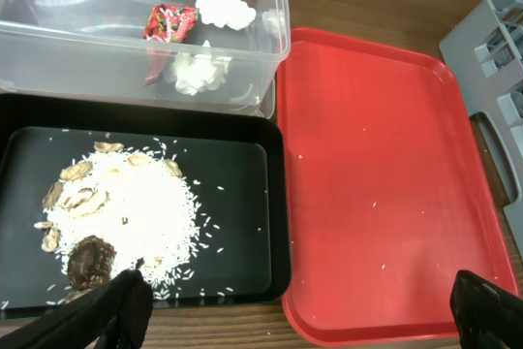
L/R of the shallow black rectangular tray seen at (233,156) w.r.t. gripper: left
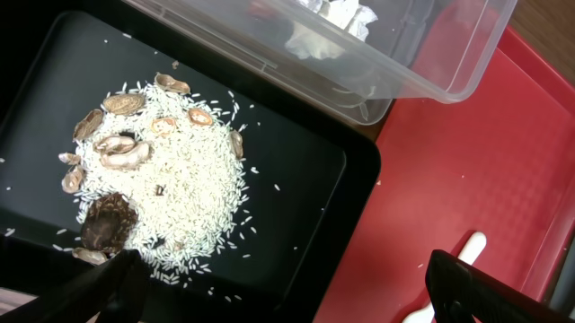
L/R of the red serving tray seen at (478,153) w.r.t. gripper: right
